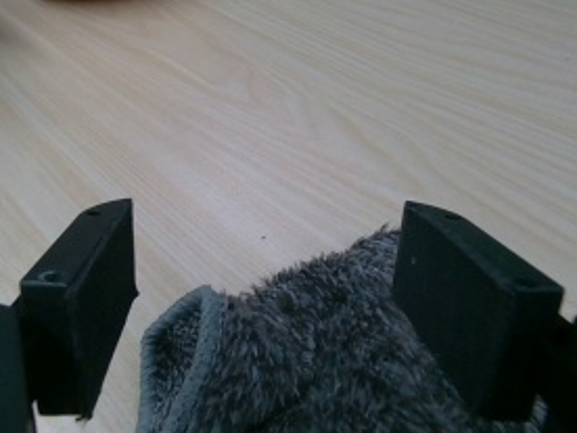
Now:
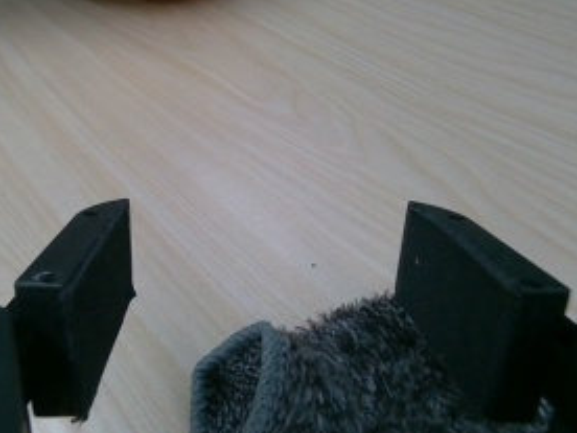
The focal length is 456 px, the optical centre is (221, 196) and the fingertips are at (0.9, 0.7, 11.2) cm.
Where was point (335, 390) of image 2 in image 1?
[272, 346]
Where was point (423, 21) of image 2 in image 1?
[373, 4]
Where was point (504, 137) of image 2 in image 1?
[450, 112]
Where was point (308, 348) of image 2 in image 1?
[247, 308]
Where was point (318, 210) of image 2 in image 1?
[270, 186]
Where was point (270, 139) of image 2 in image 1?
[225, 120]
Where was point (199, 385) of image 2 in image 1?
[148, 351]
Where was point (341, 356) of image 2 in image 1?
[282, 317]
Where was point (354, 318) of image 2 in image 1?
[293, 281]
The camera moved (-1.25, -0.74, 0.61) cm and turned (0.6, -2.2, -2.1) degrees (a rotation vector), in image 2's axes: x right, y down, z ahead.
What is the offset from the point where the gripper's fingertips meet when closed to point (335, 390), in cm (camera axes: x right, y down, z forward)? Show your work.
Same point in image 1: (272, 346)
Lens distortion: small
Without the rotation = (272, 346) rotated by (-0.6, 2.2, 2.1) degrees = (284, 354)
Disparity in x = 284 - 335 = -51 px
Pixels from centre = 284 - 221 = 63 px
Depth = (focal length * move right - pixels from centre * move ahead) / disparity = (456 * (-1.25) - 63 * 0.61) / (-51) = (-570 - 38.43) / (-51) = -608.43 / (-51) = 11.9 cm
Right of the camera = (x - centre x) * depth / focal length = (335 - 221) * 11.9 / 456 = 3.0 cm
Down from the camera = (y - centre y) * depth / focal length = (390 - 196) * 11.9 / 456 = 5.1 cm
Offset = (right, down, depth) - fingertips = (3.0, 5.1, 11.9) - (0.9, 0.7, 11.2) = (2.1, 4.4, 0.7) cm
If I closed now, would that point be between the fingertips? no
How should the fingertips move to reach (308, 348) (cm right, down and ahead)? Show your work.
Same point in image 1: (247, 308)
Lens distortion: small
Without the rotation = (247, 308) rotated by (-0.6, 2.2, 2.1) degrees = (260, 315)
Disparity in x = 260 - 308 = -48 px
Pixels from centre = 260 - 221 = 39 px
Depth = (focal length * move right - pixels from centre * move ahead) / disparity = (456 * (-1.25) - 39 * 0.61) / (-48) = (-570 - 23.79) / (-48) = -593.79 / (-48) = 12.4 cm
Right of the camera = (x - centre x) * depth / focal length = (308 - 221) * 12.4 / 456 = 2.4 cm
Down from the camera = (y - centre y) * depth / focal length = (348 - 196) * 12.4 / 456 = 4.1 cm
Offset = (right, down, depth) - fingertips = (2.4, 4.1, 12.4) - (0.9, 0.7, 11.2) = (1.5, 3.4, 1.2) cm
If I closed now, would that point be between the fingertips? no
